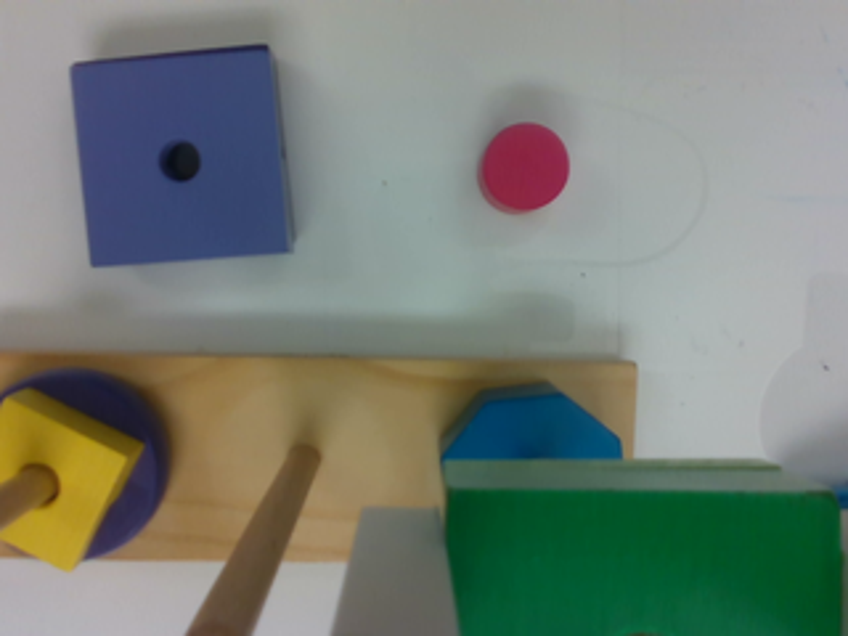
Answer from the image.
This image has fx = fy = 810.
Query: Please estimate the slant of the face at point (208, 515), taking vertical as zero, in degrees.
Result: 89
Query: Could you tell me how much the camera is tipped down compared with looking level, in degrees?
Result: 86
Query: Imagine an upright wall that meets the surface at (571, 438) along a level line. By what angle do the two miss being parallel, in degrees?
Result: 88
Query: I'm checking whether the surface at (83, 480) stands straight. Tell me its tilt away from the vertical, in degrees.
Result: 89
